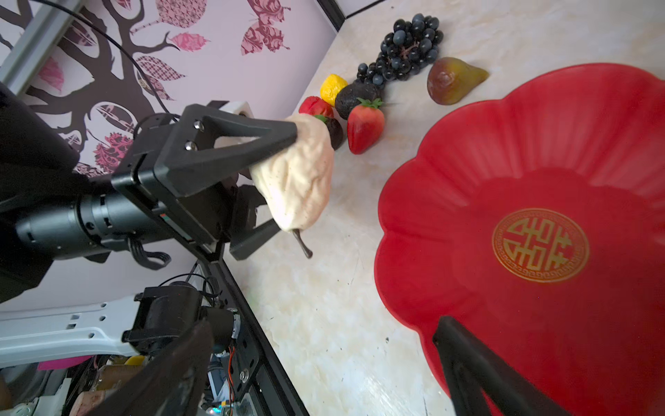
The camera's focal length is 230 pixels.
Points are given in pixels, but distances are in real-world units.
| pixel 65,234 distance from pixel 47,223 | 13 millimeters |
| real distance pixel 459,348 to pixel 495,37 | 388 millimeters |
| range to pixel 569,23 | 255 millimeters |
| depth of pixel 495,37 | 313 millimeters |
